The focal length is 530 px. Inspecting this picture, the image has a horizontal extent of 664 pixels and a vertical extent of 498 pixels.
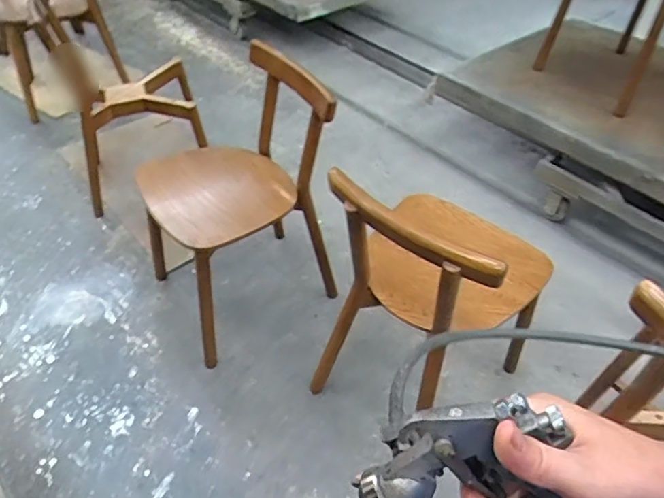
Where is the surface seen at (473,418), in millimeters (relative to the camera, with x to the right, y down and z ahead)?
(79, 95, 297)

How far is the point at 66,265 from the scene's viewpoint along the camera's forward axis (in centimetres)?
195.8

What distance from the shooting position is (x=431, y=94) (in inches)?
103.03

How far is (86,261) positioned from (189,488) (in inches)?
39.09

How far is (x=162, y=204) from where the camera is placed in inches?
57.54

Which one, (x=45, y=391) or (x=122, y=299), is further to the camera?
(x=122, y=299)

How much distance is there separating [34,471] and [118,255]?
82.9cm

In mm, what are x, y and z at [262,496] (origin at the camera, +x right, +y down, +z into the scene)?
(-178, 632, 1362)

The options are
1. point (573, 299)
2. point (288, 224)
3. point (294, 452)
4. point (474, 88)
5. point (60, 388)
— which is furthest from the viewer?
point (474, 88)

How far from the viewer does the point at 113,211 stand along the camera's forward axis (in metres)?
2.245

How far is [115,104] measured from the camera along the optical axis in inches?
79.90

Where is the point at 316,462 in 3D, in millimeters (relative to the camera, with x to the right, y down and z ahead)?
(-41, 573, 1428)

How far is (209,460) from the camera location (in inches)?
56.36

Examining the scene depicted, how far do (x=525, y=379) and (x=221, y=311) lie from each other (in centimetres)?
95.9

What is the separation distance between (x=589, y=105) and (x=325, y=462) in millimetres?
1621

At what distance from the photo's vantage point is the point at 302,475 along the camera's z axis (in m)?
1.401

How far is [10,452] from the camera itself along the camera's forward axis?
1437mm

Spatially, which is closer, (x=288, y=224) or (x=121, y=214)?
(x=288, y=224)

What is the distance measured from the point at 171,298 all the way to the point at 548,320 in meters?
1.299

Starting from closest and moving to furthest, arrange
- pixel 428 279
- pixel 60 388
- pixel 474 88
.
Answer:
pixel 428 279, pixel 60 388, pixel 474 88

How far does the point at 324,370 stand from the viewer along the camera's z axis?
153.3cm

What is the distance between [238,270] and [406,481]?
60.37 inches
